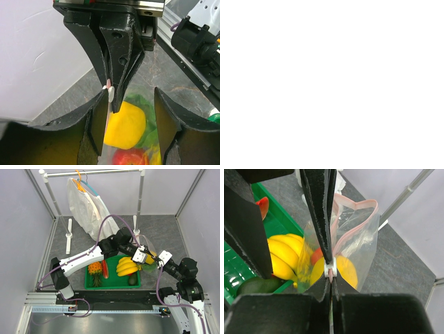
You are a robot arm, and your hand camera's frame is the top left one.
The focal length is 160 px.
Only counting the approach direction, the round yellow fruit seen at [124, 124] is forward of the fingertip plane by 1 cm.
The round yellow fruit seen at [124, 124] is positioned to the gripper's left.
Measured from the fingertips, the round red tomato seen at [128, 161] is 22 cm away.
